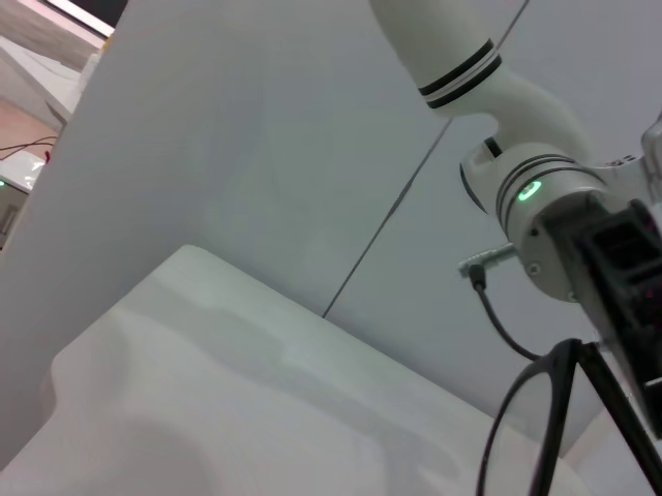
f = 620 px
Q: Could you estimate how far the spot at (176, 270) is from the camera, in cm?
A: approx. 59.0 cm
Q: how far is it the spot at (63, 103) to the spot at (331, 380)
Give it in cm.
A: approx. 40.4 cm
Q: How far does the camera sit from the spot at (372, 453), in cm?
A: approx. 50.4 cm
